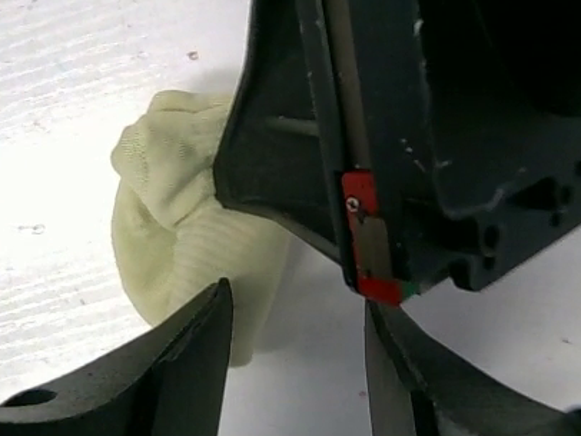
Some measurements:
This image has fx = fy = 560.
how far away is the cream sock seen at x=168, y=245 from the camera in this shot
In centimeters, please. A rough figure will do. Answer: 17 centimetres.
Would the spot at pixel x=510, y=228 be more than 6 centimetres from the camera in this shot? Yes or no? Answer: Yes.
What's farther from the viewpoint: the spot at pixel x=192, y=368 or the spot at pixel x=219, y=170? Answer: The spot at pixel x=219, y=170.
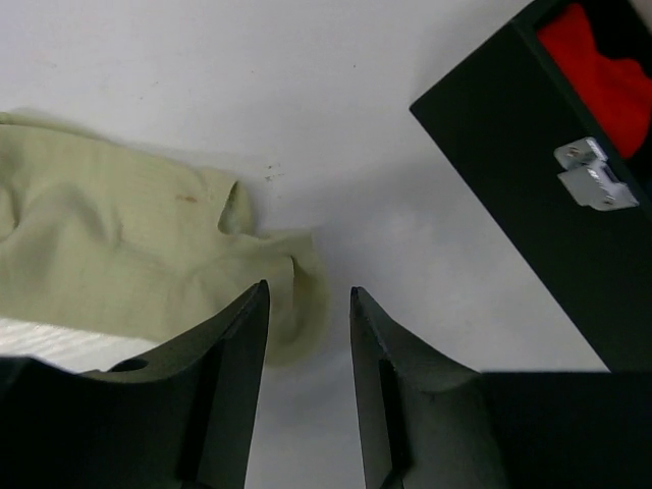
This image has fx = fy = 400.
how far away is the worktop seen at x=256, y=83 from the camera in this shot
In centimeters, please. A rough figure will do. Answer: 18 centimetres.
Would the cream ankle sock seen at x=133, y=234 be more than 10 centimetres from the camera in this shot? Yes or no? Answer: Yes.
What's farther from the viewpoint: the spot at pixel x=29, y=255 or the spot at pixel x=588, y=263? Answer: The spot at pixel x=588, y=263.
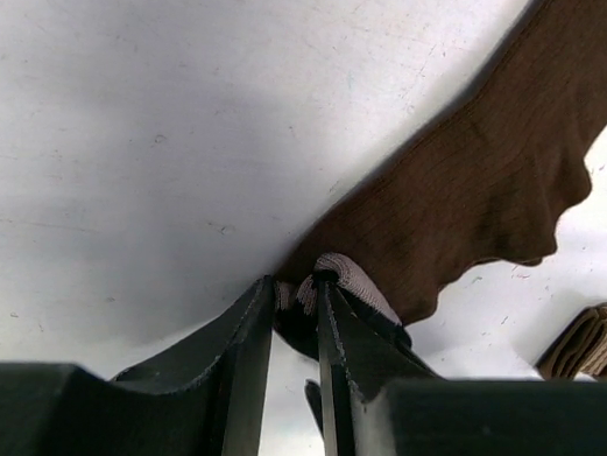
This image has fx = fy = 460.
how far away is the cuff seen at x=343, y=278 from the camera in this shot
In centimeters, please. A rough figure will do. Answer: 15 centimetres.
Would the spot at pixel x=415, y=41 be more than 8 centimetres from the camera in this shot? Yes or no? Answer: Yes.
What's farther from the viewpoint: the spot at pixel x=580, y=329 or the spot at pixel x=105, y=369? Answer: The spot at pixel x=580, y=329.
